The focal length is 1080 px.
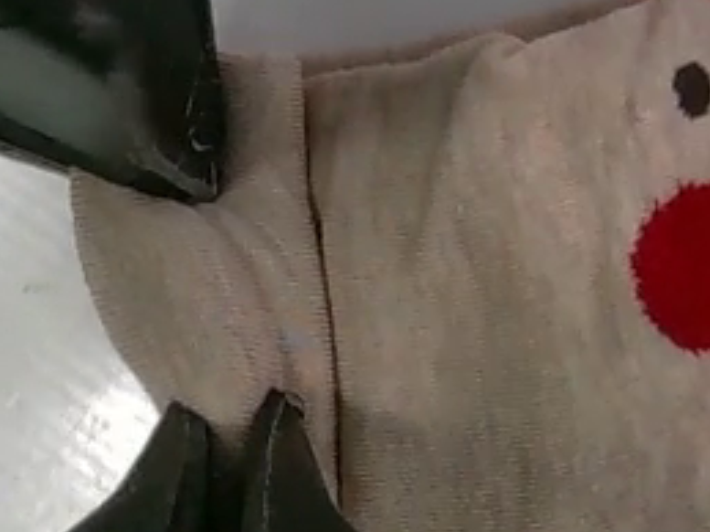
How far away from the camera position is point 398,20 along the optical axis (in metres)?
0.16

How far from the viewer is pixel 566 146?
0.14 meters

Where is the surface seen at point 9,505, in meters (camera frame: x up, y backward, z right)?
(-0.039, -0.169, -0.056)

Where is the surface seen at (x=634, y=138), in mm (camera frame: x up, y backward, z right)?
(17, -145, 37)

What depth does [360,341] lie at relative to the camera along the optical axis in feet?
0.49

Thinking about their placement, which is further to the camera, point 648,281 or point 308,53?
point 308,53

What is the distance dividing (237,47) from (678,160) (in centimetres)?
6.7

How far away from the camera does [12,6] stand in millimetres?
69

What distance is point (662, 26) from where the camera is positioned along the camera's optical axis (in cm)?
14.6

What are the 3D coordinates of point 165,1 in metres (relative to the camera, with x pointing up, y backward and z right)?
(0.030, -0.122, -0.022)

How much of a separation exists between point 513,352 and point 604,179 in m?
0.03

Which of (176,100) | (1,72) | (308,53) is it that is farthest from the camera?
(308,53)

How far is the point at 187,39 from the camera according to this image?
0.430 feet

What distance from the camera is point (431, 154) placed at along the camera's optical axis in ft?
0.49

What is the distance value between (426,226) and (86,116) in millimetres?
60

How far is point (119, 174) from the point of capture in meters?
0.13

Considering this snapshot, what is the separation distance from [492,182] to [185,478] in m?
0.06

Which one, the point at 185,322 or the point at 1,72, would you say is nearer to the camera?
the point at 1,72

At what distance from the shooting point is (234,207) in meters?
0.15

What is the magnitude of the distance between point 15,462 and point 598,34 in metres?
0.11

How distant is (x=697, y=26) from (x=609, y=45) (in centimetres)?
1.2

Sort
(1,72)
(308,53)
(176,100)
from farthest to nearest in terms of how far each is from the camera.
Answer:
(308,53)
(176,100)
(1,72)

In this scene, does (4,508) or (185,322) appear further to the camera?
(4,508)
